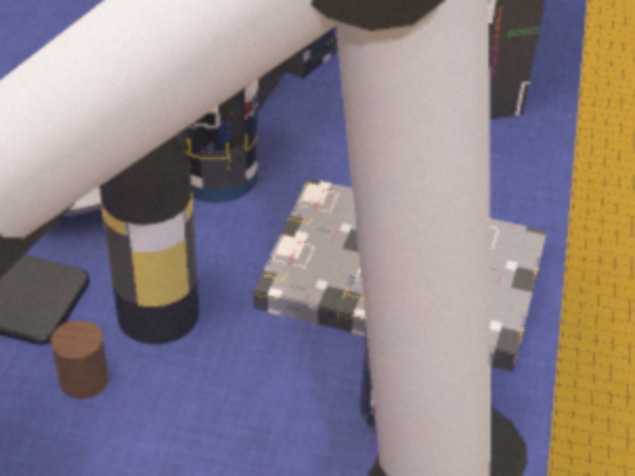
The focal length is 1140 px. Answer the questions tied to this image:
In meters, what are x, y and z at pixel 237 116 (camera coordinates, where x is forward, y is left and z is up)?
(0.867, 0.061, 0.092)

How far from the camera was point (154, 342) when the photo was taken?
0.80m

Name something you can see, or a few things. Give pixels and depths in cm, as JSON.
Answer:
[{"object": "cylinder", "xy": [80, 359], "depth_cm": 74.0}, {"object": "bottle", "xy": [154, 246], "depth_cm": 74.1}]

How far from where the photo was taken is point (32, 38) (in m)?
1.08

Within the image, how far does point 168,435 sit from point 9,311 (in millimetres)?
159

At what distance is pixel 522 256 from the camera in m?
0.85

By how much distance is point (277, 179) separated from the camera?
0.94 meters

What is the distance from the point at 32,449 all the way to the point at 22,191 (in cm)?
37.5

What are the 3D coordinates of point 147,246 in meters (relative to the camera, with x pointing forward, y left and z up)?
(0.740, 0.111, -0.005)

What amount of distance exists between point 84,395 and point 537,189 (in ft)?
1.34

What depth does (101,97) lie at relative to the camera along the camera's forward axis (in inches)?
14.98

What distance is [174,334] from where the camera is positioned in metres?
0.80

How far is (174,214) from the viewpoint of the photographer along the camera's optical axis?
2.403 feet

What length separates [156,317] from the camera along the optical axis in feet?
2.58
